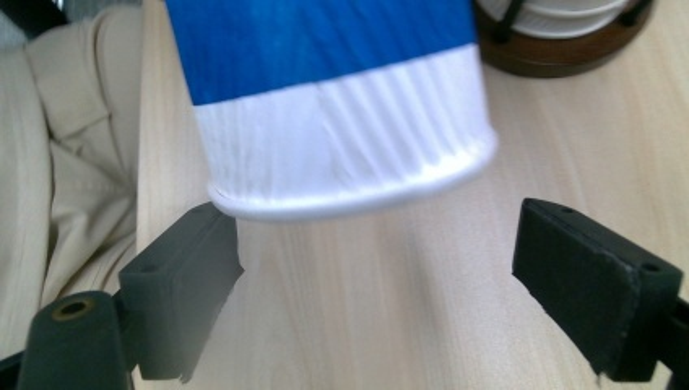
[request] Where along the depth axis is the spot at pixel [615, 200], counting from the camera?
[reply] 17.0 centimeters.
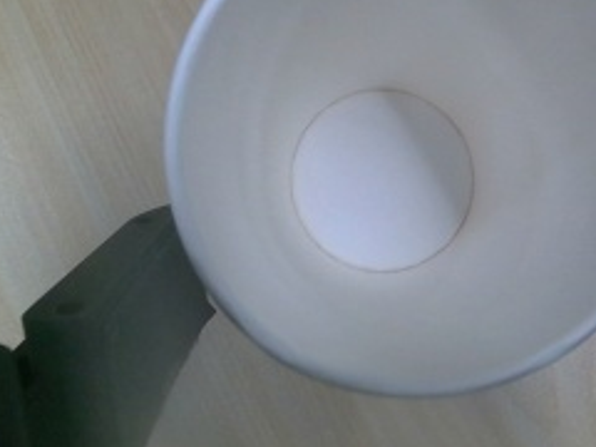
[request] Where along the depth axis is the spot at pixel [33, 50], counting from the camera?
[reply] 17.8 centimeters.
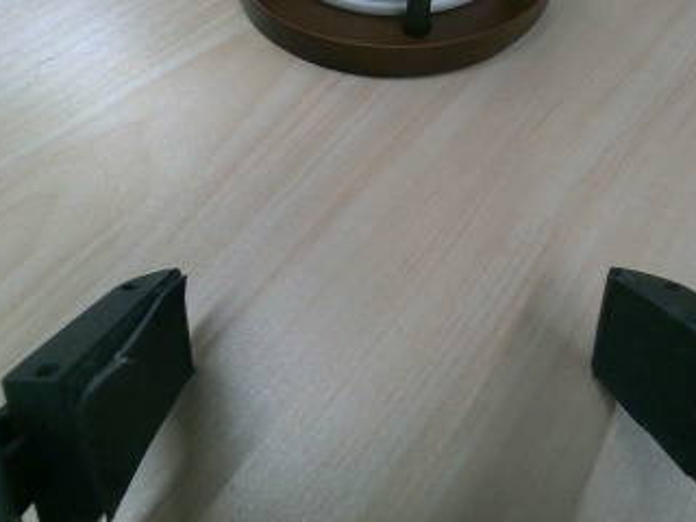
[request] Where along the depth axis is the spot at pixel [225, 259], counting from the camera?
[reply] 11.6 centimeters.
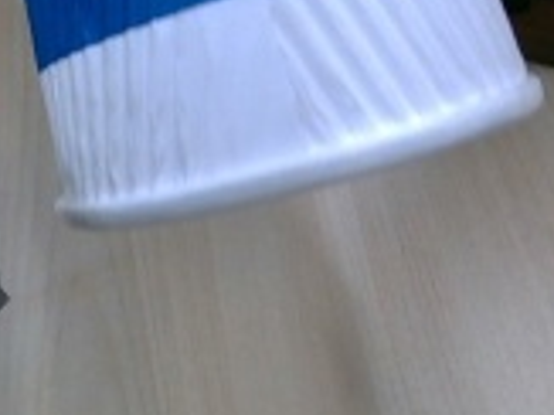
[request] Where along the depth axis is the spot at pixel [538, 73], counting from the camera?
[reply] 21.8 centimeters.
